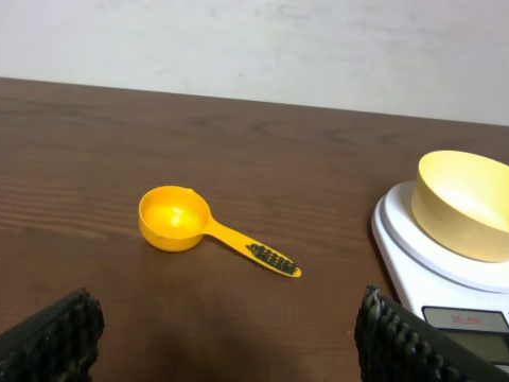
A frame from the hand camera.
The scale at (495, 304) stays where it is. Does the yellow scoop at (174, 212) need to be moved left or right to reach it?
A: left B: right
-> B
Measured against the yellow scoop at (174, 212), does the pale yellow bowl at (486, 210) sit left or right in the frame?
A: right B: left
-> A
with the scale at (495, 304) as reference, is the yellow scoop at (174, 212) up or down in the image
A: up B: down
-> A
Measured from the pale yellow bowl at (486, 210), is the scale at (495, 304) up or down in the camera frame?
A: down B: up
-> A
